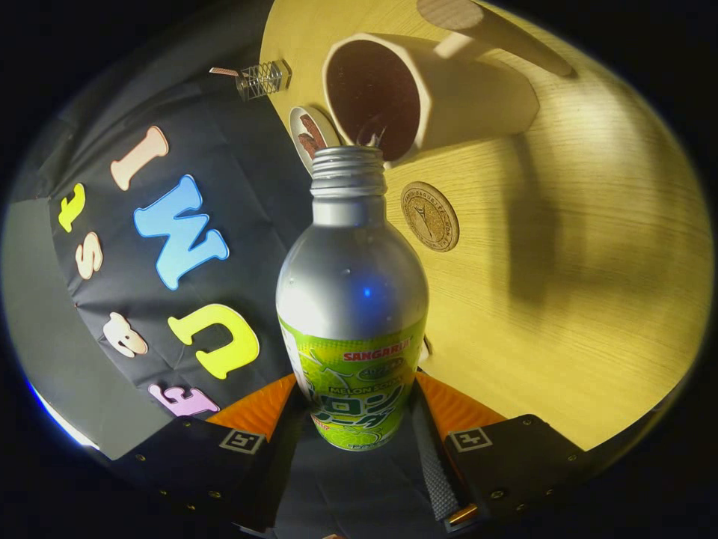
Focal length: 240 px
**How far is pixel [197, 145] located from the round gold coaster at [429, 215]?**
roughly 0.862 meters

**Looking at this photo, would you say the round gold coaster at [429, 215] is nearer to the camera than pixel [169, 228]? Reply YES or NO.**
YES

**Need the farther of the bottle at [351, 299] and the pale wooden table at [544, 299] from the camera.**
the pale wooden table

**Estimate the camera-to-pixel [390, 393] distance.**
roughly 0.097 meters

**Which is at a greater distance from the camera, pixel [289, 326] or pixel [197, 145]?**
pixel [197, 145]

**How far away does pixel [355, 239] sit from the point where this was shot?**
roughly 0.083 meters

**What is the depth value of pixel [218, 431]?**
roughly 0.061 meters

